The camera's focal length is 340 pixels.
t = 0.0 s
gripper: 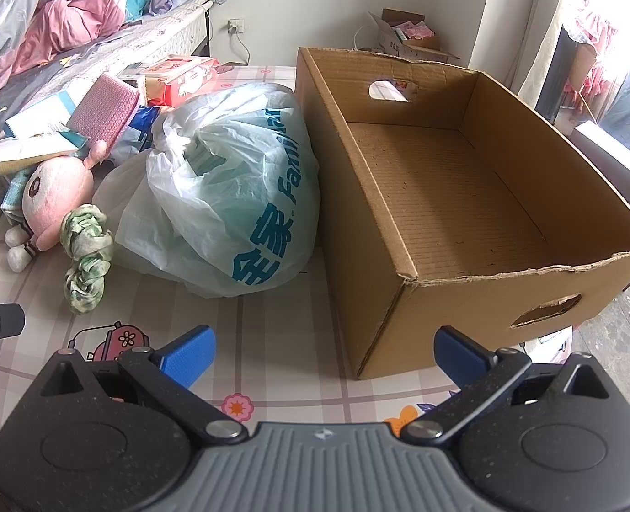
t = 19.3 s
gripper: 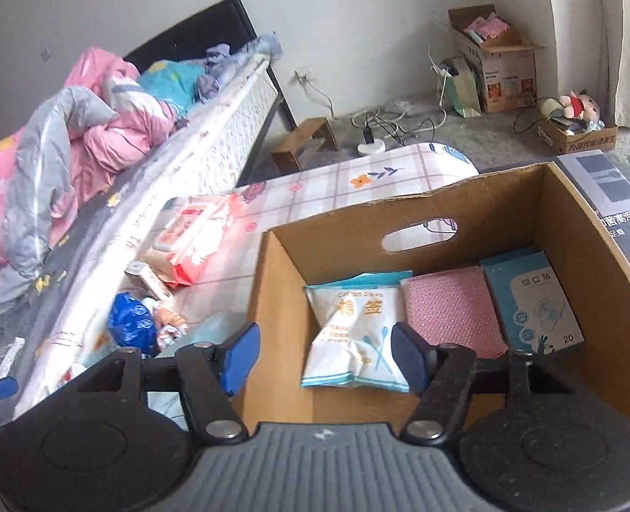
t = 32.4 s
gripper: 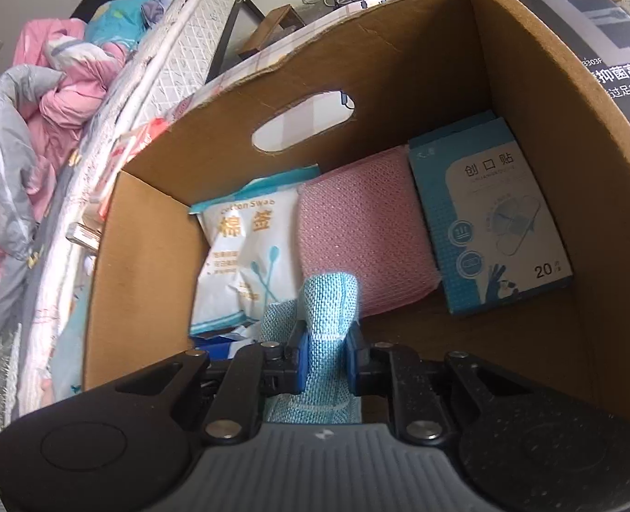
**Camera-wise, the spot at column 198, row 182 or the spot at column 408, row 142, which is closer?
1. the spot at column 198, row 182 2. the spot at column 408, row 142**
2. the spot at column 408, row 142

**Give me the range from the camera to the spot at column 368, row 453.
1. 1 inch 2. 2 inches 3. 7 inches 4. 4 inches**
2. 2 inches

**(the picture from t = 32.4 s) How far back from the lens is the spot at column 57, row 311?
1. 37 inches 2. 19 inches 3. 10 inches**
2. 19 inches

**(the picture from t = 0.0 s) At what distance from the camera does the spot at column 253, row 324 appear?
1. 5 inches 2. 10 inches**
2. 10 inches

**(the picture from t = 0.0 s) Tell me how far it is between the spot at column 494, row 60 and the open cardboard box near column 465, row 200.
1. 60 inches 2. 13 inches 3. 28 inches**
1. 60 inches

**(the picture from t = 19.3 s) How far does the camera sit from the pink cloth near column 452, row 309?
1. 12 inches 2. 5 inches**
1. 12 inches

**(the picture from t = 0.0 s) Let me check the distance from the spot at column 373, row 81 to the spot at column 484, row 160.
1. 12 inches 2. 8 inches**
2. 8 inches

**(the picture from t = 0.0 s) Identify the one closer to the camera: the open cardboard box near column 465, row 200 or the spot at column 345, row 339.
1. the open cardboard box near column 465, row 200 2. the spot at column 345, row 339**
2. the spot at column 345, row 339

